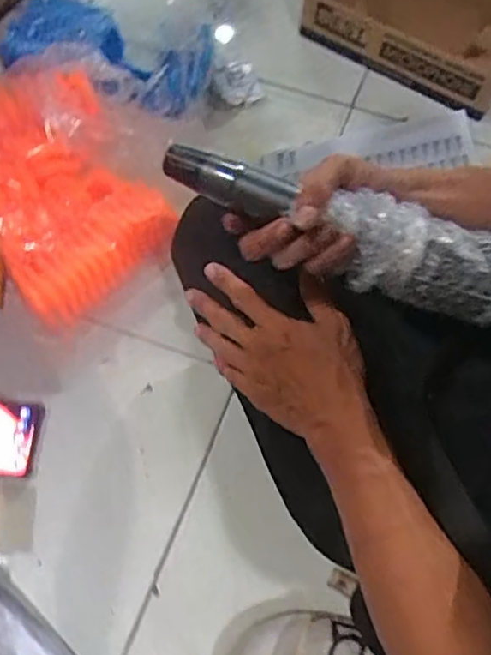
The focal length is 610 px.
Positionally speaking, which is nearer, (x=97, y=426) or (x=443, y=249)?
(x=443, y=249)

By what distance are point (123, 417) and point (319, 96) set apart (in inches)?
19.10

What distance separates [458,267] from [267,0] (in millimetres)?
647

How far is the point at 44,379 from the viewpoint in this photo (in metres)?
0.613

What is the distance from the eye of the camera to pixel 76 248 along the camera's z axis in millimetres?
614

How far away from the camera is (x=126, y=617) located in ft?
1.739

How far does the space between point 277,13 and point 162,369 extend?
55.2cm

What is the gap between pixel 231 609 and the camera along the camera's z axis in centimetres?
53.0

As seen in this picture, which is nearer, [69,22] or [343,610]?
[343,610]

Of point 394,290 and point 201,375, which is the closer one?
point 394,290

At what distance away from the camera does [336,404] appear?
0.445 meters

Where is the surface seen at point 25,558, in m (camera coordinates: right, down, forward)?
(-0.203, 0.213, 0.536)

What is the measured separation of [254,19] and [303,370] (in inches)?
24.02

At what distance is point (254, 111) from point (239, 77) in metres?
0.054

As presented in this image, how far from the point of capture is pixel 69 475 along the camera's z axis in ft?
1.894

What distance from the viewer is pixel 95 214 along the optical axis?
2.123 feet

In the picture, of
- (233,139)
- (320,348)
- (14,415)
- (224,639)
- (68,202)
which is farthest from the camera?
(233,139)

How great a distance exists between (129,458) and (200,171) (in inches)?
11.60

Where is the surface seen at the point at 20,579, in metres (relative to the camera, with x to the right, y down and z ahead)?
(-0.205, 0.229, 0.527)

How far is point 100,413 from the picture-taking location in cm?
60.8

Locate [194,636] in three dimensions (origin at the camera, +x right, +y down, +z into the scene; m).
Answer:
(-0.045, 0.274, 0.520)

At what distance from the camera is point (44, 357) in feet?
2.031

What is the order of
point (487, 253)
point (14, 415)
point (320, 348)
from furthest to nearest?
point (14, 415) → point (320, 348) → point (487, 253)
